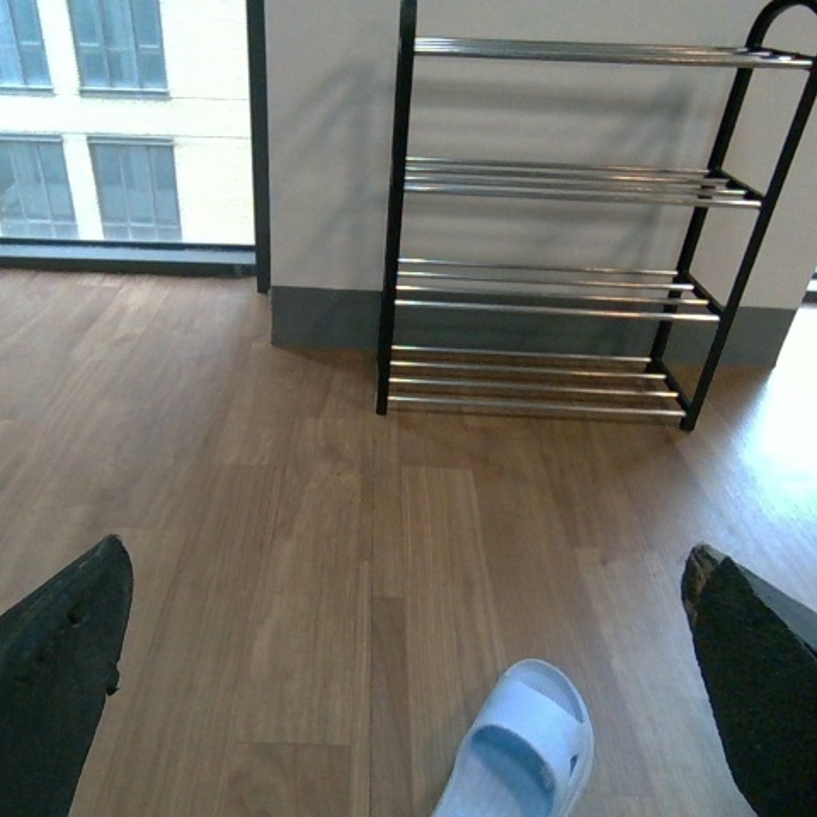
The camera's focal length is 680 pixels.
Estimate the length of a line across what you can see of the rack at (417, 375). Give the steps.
Physical size ~ 47.1 cm
Opposite edges: (390, 194), (771, 216)
Apparent size = sqrt((771 - 390)**2 + (216 - 194)**2) = 382 px
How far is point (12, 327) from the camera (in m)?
1.36
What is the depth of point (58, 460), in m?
0.96
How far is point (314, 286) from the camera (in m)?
1.18
